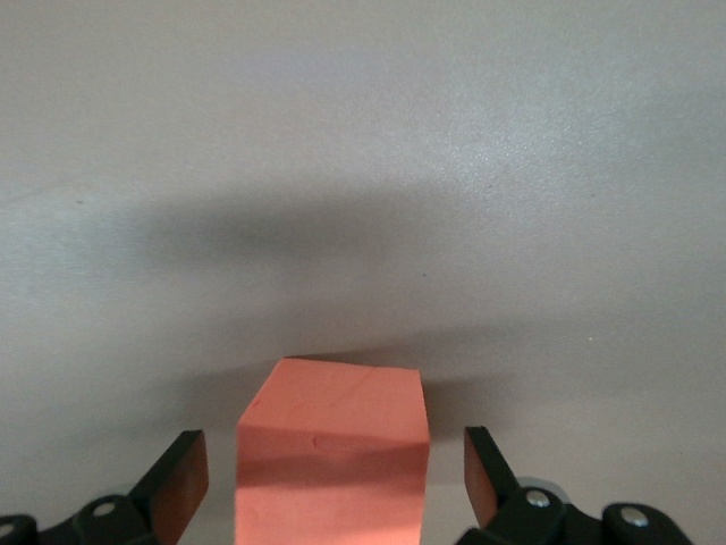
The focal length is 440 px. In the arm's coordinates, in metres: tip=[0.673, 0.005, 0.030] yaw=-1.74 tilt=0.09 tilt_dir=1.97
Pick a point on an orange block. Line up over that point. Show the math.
Orange block: at (334, 434)
Going straight down, the gripper lands at: (336, 434)
Error right in the picture ~ 0.003 m
Error up in the picture ~ 0.014 m
Picture right, in the arm's axes = (cos(yaw), sin(yaw)) = (cos(-1.74), sin(-1.74)) = (-0.168, -0.986)
Picture up, in the arm's axes = (-sin(yaw), cos(yaw)) = (0.986, -0.168)
Move = error right * picture right + error up * picture up = 0.003 * (-0.168, -0.986) + 0.014 * (0.986, -0.168) = (0.013, -0.005) m
Goal = tip + move = (0.673, 0.005) + (0.013, -0.005) = (0.686, 0.000) m
Distance to move = sqrt(0.013**2 + (-0.005)**2) = 0.014 m
Lined up before moving (within 0.02 m)? 0.014 < 0.02, so yes
